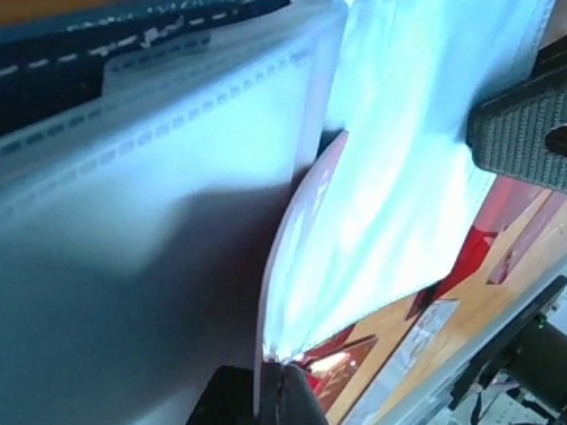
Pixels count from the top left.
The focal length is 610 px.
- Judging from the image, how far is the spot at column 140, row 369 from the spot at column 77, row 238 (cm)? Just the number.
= 3
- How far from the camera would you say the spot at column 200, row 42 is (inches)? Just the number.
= 3
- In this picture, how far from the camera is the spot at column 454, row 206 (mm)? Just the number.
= 161
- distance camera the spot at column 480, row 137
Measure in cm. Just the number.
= 14
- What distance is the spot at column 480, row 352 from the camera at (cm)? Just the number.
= 52
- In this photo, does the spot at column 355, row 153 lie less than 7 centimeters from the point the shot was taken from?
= No
